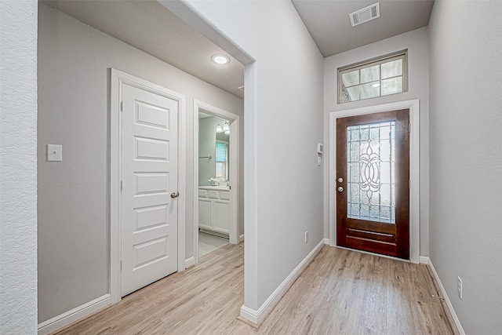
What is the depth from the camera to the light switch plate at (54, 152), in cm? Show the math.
Edge pixels: (54, 144), (54, 161)
True size across the view ≈ 13.0 cm
Size in the image = 161 - 144 = 17 px
Focal length ≈ 220 px
Depth = focal length × true size / size in the image = 220 × 13.0 / 17 = 168.2 cm
